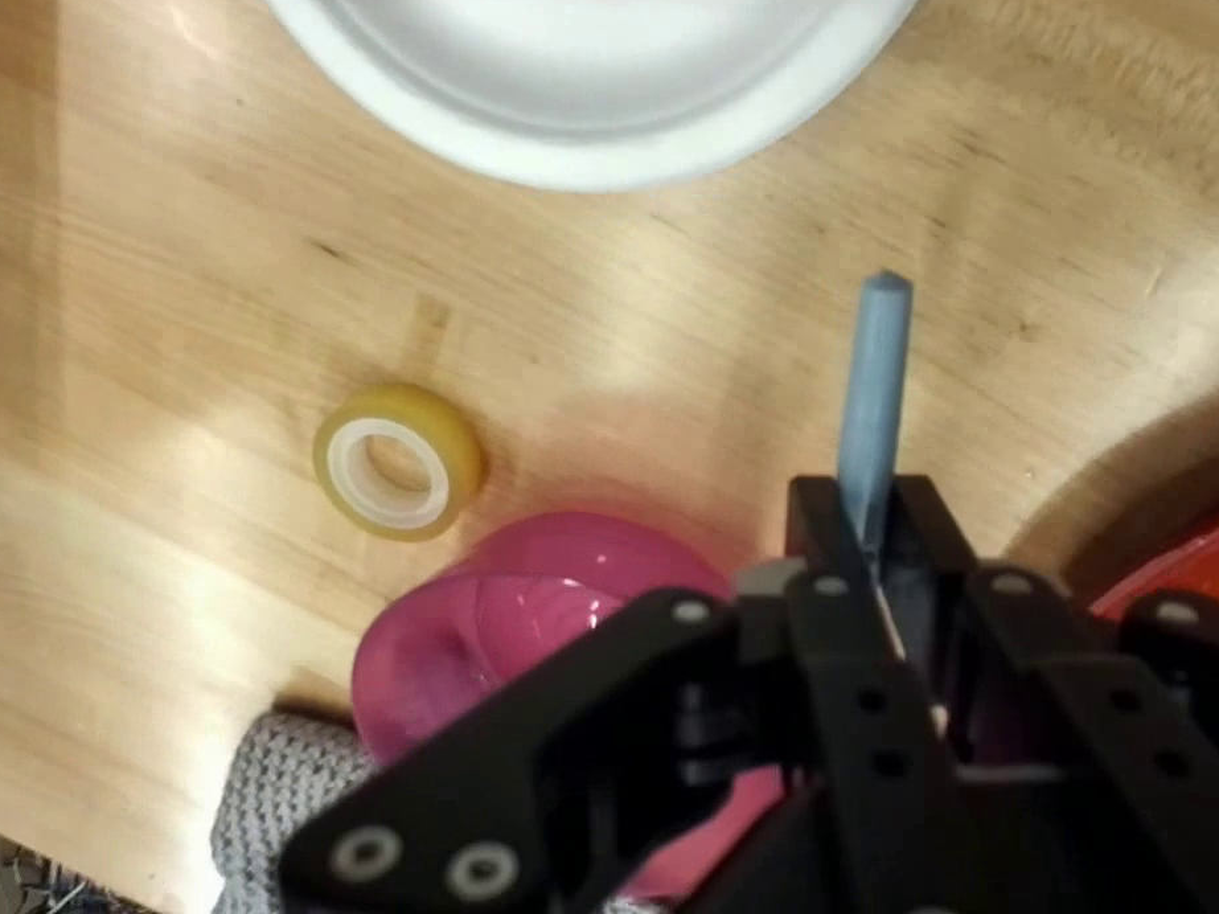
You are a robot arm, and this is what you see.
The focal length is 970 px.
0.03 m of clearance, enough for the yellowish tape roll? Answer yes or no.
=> no
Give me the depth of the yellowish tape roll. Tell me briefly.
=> 0.265 m or so.
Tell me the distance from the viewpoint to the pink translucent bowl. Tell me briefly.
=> 0.256 m.
